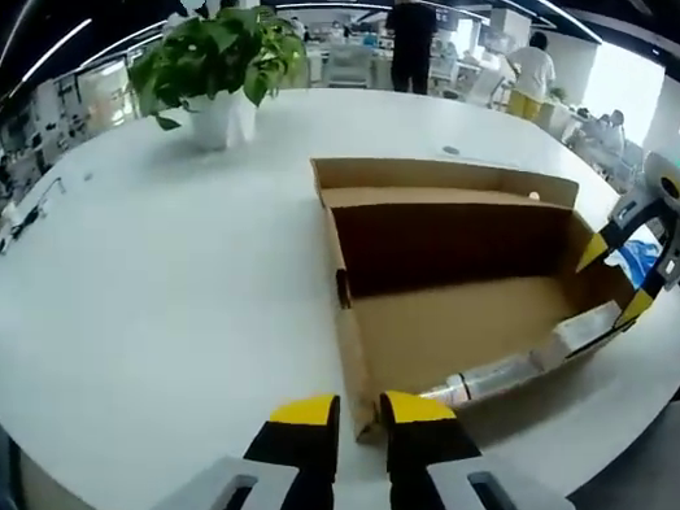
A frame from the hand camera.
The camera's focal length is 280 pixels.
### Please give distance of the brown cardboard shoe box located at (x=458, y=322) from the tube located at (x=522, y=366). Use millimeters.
The distance is about 76 millimeters.

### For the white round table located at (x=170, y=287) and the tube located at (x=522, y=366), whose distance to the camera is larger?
The white round table is farther.

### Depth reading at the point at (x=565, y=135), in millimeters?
About 2829 millimeters.

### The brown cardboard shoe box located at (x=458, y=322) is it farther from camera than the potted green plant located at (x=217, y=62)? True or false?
false

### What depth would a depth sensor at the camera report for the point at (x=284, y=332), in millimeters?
Maybe 228 millimeters.

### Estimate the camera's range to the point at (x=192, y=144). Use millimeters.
I'd say 541 millimeters.

